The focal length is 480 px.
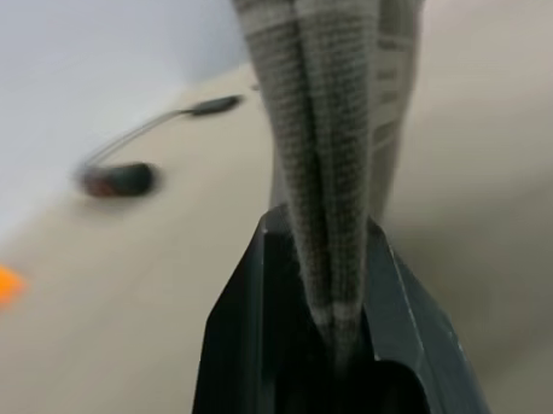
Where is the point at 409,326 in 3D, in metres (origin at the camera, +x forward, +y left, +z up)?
(0.061, -0.017, -0.015)

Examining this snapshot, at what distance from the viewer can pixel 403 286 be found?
0.07m

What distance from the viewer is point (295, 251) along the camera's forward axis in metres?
0.07

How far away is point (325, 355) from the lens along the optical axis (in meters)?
0.06

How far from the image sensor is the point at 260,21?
0.06m

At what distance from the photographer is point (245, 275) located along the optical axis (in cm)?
6.8

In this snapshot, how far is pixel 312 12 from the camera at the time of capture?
0.06 meters

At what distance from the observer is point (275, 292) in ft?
0.21

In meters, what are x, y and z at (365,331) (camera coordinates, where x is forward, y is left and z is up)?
(0.060, -0.011, -0.016)

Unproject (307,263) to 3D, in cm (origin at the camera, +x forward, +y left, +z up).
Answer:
(6.0, -0.4, -0.7)

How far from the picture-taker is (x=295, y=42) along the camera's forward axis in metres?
0.06

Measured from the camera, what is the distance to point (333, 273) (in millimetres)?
60
